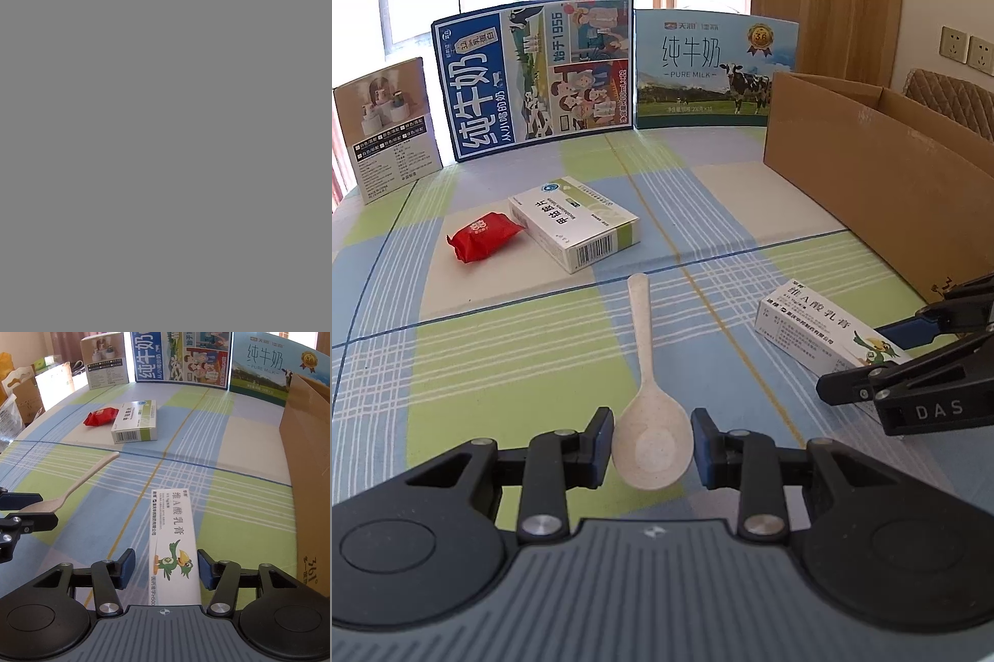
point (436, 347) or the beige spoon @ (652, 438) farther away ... point (436, 347)
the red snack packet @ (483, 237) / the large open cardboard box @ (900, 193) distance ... 36.1 centimetres
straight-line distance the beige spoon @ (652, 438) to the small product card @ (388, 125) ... 51.3 centimetres
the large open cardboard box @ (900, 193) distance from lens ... 26.5 centimetres
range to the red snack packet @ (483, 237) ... 29.1 centimetres
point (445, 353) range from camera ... 23.1 centimetres
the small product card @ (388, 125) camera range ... 34.9 centimetres
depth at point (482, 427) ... 19.5 centimetres
